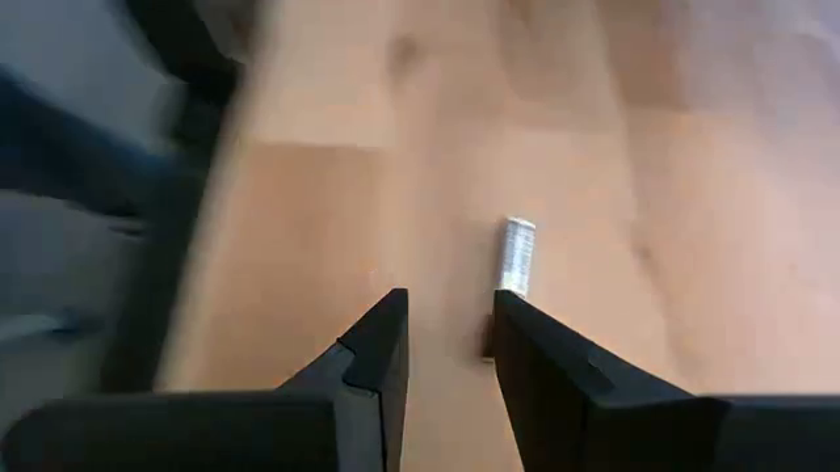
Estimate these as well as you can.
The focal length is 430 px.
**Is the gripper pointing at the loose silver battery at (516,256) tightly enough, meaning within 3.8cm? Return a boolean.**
true

